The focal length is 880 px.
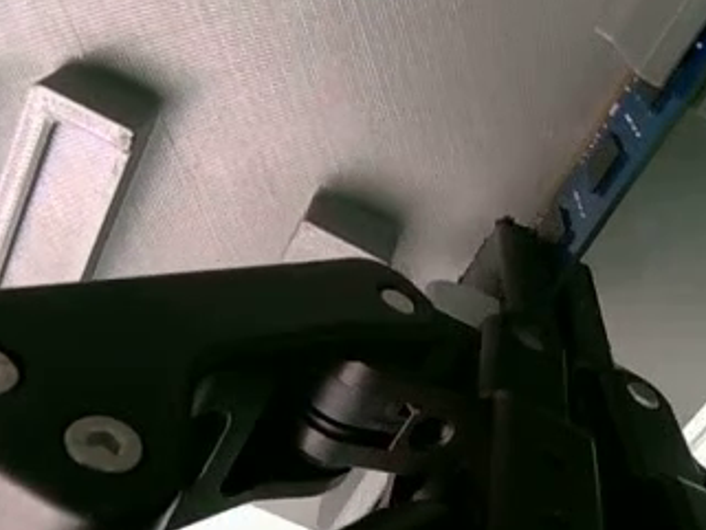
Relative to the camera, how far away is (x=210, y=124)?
15.9 cm

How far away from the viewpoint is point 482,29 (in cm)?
14.6

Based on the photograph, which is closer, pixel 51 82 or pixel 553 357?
pixel 553 357

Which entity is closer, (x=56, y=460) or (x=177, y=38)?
(x=56, y=460)

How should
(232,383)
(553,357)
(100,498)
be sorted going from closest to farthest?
(100,498) < (232,383) < (553,357)

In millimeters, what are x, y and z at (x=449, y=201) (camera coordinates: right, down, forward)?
(18, -11, 159)

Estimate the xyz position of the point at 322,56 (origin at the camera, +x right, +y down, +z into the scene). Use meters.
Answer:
(-0.005, -0.035, 0.151)

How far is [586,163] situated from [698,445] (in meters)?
0.076

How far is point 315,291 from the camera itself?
4.34 inches

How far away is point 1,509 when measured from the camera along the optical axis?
0.071 m

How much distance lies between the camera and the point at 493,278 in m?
0.141

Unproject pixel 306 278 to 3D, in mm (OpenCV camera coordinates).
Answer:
(-6, 2, 112)

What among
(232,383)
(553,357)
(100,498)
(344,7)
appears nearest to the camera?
(100,498)

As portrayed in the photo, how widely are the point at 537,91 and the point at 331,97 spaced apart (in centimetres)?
3.5

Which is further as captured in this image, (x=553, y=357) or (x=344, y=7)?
(x=344, y=7)

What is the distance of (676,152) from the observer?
0.150 metres

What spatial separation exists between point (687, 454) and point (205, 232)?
0.097 meters

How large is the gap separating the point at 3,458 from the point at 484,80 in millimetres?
104

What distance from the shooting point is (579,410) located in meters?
0.115

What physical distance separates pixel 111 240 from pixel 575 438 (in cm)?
10.5

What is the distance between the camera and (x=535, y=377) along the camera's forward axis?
0.355 feet

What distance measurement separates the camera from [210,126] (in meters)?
0.159
